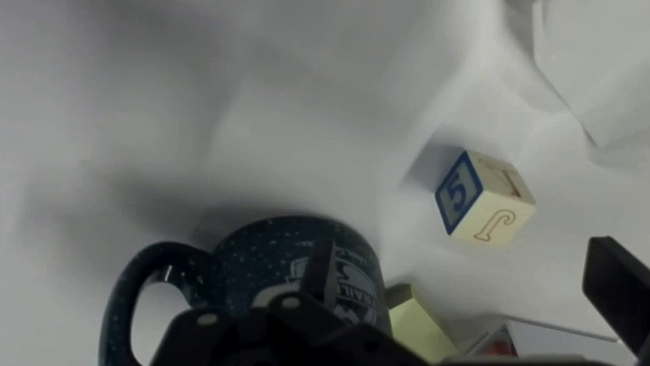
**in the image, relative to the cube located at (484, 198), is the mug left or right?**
left

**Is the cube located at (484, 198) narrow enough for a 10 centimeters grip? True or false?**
true

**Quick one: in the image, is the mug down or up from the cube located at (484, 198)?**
down

